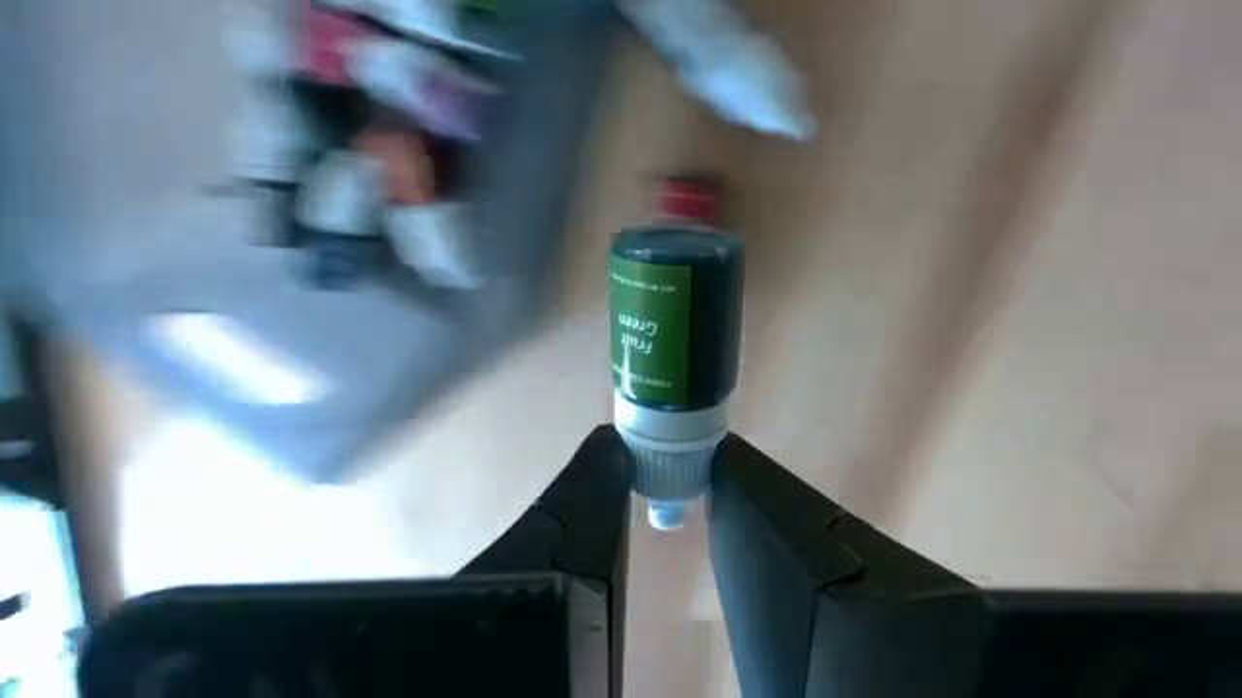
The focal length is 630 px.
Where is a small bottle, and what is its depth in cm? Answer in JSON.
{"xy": [674, 260], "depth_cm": 7.9}
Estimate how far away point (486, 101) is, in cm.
17.8
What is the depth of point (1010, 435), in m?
0.153
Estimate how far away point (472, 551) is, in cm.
24.3
